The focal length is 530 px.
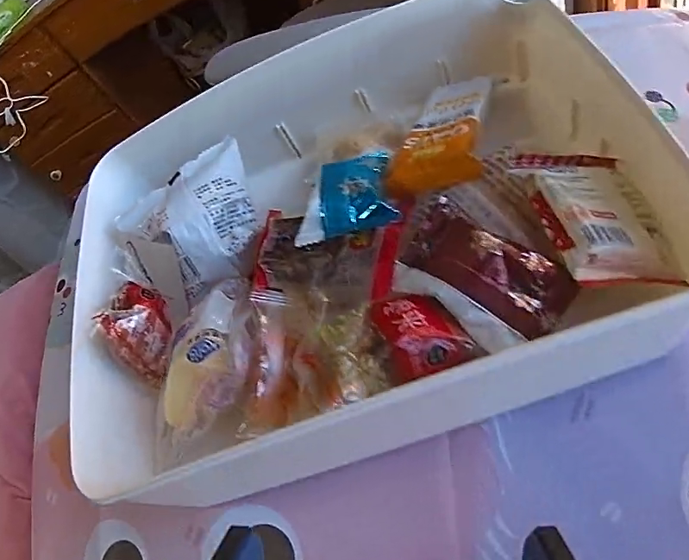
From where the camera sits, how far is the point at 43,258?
4.534ft

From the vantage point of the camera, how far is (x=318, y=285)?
0.855 feet

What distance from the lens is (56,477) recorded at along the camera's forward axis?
0.34m

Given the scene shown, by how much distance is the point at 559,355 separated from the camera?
181 millimetres

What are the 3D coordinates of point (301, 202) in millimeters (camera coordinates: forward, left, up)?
(366, 30, 55)

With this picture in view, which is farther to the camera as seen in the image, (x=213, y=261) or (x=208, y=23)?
(x=208, y=23)

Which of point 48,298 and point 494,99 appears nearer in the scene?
point 494,99

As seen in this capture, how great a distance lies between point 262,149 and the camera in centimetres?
37.6

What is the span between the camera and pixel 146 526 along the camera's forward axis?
29.4 cm

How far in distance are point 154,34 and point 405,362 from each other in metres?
1.45

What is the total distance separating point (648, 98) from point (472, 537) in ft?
1.01

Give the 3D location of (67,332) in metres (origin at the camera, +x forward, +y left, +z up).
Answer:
(0.411, 0.239, -0.034)

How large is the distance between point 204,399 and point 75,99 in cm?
114.0

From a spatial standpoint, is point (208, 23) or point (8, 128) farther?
point (208, 23)

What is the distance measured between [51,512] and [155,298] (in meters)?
0.20

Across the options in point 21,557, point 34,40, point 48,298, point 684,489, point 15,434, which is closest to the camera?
point 684,489

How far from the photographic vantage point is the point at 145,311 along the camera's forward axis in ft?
0.93

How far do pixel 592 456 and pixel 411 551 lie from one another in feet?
0.33

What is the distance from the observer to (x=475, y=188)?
261 millimetres

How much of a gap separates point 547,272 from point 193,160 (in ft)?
0.84

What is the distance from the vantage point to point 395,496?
0.809 ft

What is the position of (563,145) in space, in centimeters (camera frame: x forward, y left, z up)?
(31.2, -13.6, 9.2)

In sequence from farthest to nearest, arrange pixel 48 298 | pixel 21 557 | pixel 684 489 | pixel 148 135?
pixel 48 298 → pixel 21 557 → pixel 148 135 → pixel 684 489
